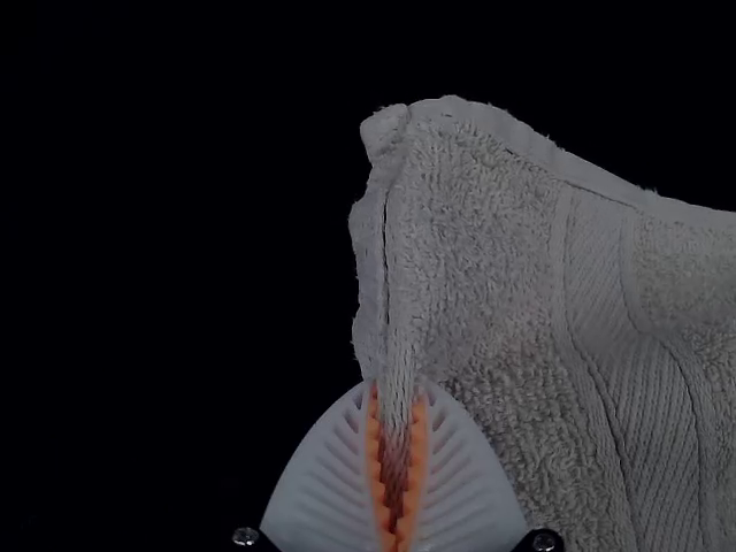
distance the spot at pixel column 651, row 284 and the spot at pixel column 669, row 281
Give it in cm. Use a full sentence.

Between the spot at pixel column 651, row 284 and the spot at pixel column 669, row 281, the distance is 0.6 cm.

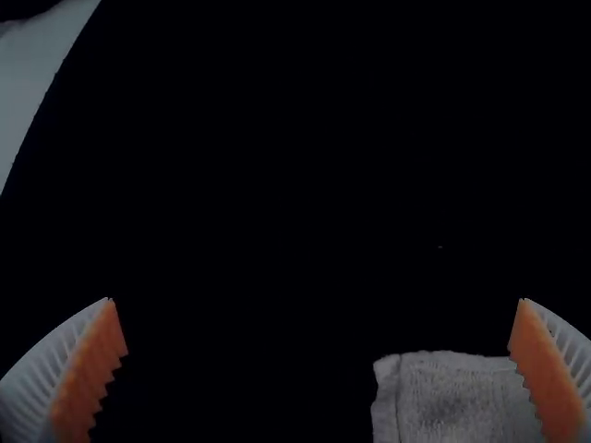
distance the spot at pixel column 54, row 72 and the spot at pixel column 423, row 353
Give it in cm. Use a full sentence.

Between the spot at pixel column 54, row 72 and the spot at pixel column 423, row 353, the distance is 46.0 cm.

